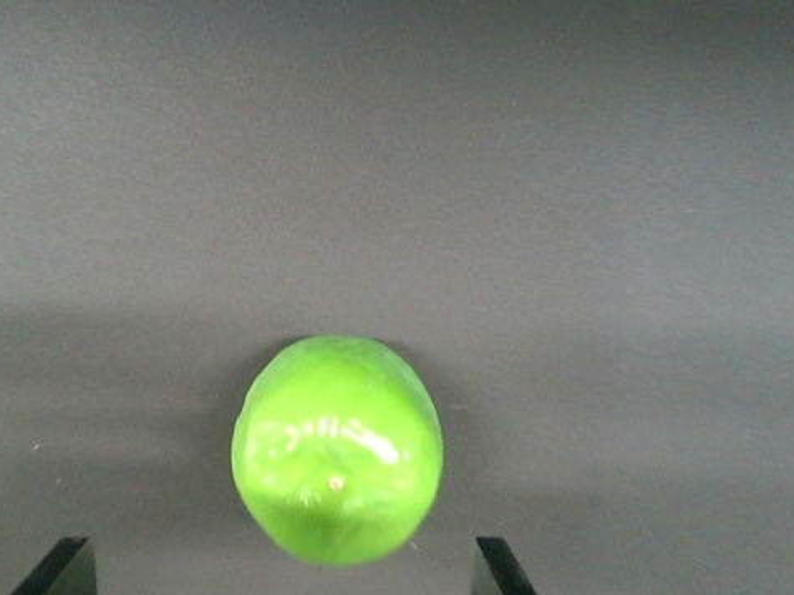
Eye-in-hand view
The apple at pixel (337, 449) less wide than 35mm? (Y/N)
N
Need depth of the apple at pixel (337, 449) from the camera. Report lengths in mm.
197
